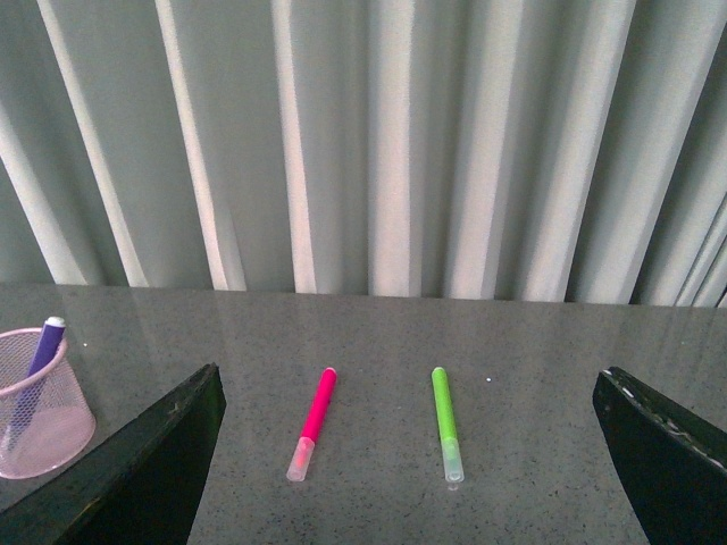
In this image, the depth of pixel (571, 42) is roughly 49.8 centimeters.
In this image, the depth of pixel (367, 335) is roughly 57.5 centimeters.
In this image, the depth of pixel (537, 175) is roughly 59.0 centimeters.
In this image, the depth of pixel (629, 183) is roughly 54.6 centimeters.
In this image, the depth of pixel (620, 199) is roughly 56.1 centimeters.
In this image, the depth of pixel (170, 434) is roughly 7.8 centimeters.
